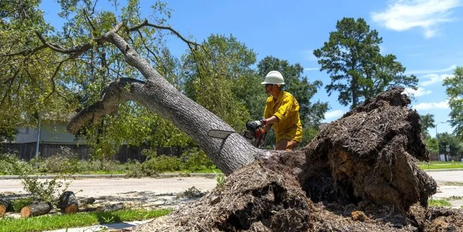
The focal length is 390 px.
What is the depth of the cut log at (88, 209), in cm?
771.1
